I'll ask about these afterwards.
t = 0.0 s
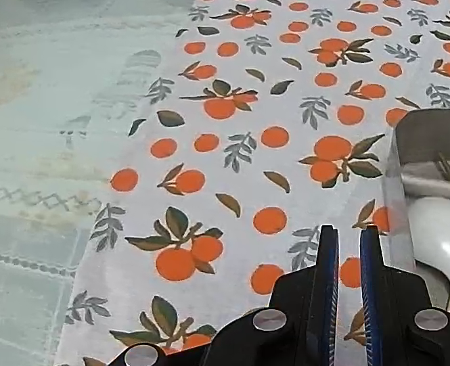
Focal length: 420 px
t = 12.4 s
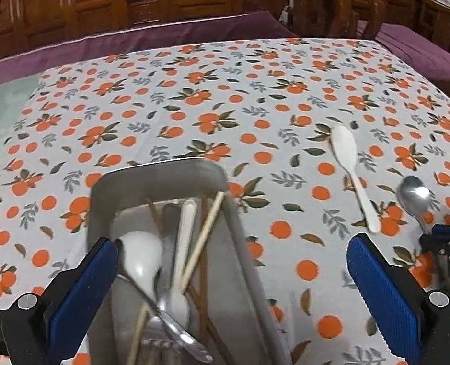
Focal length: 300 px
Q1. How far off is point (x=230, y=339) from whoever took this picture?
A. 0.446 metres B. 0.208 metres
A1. B

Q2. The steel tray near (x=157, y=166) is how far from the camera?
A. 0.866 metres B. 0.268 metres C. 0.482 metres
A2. B

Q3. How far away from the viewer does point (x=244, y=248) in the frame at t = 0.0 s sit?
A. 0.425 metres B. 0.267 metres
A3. B

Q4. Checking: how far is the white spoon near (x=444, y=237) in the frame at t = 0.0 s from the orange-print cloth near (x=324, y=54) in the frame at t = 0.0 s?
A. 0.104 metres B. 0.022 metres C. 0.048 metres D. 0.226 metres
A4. D

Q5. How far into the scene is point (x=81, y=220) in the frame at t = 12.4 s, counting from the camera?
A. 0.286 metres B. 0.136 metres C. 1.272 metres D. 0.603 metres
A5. A

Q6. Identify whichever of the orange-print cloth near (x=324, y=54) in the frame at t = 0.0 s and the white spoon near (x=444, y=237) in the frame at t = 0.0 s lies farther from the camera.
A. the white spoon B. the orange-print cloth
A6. B

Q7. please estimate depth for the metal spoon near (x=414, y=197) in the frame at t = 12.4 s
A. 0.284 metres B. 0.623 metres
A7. A

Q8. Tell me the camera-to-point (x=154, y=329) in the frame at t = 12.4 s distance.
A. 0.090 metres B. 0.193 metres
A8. B

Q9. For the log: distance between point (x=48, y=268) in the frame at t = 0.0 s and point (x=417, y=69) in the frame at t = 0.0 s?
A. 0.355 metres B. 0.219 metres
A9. A

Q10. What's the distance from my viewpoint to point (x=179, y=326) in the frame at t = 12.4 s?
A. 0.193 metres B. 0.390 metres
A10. A

